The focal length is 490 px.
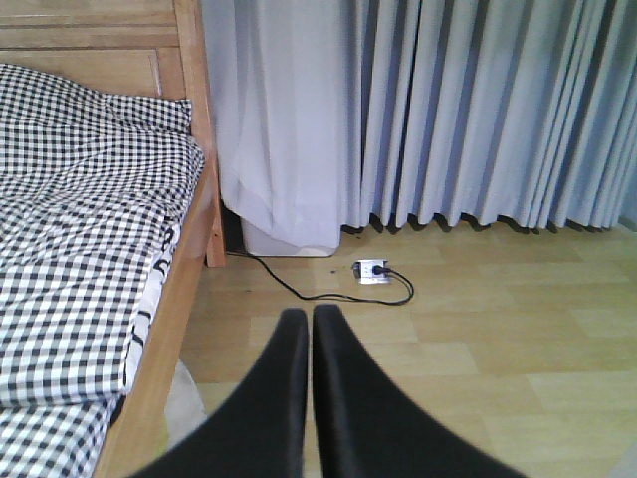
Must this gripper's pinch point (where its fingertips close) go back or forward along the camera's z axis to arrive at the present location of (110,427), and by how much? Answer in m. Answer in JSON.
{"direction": "forward", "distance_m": 0.596}

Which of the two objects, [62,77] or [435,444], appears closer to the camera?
[435,444]

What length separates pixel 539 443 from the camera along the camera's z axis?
115.7 centimetres

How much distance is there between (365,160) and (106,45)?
2.976ft

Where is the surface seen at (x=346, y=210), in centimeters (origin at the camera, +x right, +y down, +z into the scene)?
(15.1, -3.1, 187.6)

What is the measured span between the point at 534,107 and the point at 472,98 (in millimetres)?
240

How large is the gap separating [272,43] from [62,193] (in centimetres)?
74.3

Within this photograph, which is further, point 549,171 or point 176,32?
point 549,171

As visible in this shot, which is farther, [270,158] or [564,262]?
[564,262]

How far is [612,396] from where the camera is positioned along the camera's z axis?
127.2 centimetres

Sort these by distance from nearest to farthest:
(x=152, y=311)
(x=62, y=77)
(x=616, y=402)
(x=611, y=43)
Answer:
(x=152, y=311) < (x=616, y=402) < (x=62, y=77) < (x=611, y=43)

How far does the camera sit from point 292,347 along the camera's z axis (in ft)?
0.315

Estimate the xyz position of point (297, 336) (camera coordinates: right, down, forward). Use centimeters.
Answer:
(-0.2, 2.4, 10.1)

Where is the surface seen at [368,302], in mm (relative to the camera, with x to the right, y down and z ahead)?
(197, 268, 1585)

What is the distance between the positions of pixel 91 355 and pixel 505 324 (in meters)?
1.231

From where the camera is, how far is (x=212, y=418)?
7.4cm

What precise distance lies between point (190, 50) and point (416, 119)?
30.77 inches

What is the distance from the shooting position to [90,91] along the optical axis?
4.552 feet

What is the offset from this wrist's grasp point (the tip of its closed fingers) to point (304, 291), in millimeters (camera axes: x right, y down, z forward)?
(-11, 210, 1513)

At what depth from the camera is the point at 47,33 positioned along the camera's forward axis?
4.382ft

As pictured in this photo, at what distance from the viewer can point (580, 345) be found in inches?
56.38

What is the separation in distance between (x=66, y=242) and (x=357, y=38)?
3.624 ft

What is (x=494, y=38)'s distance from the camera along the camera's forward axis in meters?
1.585

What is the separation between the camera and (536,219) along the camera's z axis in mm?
1912

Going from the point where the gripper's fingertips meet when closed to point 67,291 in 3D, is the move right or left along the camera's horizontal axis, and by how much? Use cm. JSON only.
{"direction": "left", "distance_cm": 34.8}

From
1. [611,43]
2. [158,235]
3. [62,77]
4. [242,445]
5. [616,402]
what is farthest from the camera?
[611,43]

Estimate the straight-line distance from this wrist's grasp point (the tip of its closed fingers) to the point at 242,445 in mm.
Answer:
56
